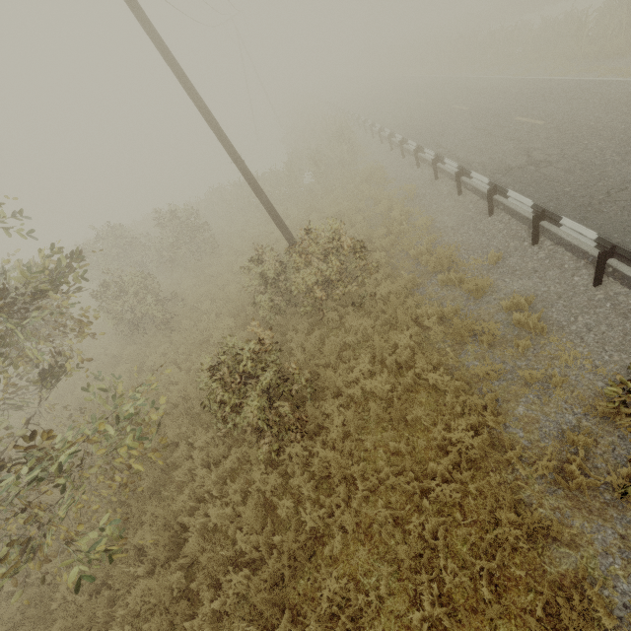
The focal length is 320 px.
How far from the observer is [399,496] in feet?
17.6

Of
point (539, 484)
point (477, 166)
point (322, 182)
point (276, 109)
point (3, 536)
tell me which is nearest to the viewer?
point (539, 484)

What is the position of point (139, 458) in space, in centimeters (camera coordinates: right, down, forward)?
(-361, 294, 647)

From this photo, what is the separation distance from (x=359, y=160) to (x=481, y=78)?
994 cm

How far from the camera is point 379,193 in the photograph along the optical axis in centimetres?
1355

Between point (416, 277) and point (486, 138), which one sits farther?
point (486, 138)

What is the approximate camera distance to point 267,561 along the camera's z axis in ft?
17.1

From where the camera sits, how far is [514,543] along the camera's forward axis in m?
4.19

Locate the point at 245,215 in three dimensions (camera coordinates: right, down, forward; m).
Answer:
(-4.06, -5.77, 18.19)

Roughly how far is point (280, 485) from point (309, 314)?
4.94m

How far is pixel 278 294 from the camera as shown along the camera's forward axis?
1068 cm

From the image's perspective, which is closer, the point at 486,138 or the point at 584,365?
the point at 584,365

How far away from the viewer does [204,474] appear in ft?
22.8

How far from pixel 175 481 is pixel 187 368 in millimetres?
3699

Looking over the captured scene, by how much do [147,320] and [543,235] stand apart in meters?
14.8

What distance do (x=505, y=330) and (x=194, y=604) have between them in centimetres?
771

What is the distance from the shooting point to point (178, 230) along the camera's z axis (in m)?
16.0

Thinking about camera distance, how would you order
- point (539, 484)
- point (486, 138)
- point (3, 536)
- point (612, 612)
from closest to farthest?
point (612, 612) → point (539, 484) → point (3, 536) → point (486, 138)

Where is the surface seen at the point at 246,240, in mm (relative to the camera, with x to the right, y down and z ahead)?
(-3519, -3874, 16203)

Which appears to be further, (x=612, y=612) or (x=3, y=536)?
(x=3, y=536)

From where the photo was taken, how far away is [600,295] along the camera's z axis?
20.6 ft

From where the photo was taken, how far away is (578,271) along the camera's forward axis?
22.5 ft
